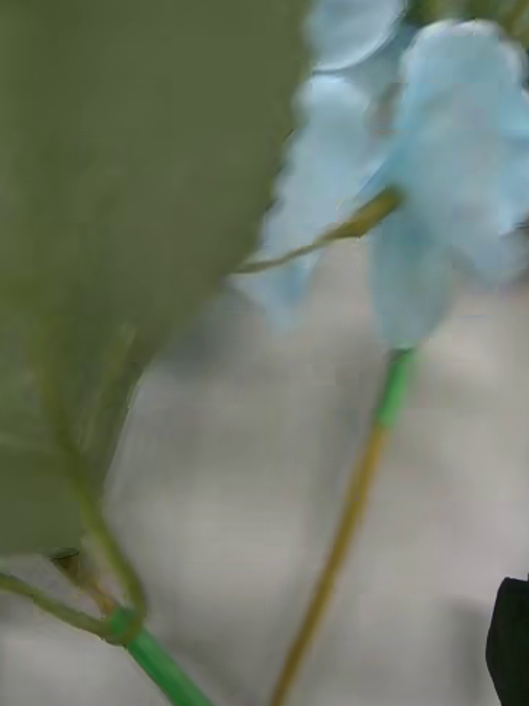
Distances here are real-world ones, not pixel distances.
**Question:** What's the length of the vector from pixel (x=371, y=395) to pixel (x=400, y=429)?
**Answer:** 1.0 centimeters

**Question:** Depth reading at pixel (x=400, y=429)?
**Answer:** 13.5 centimeters

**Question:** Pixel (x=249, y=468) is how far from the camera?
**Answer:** 12.8 centimeters

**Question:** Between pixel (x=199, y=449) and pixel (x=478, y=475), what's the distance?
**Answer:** 6.5 centimeters

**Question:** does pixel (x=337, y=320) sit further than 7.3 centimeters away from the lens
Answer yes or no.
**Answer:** Yes

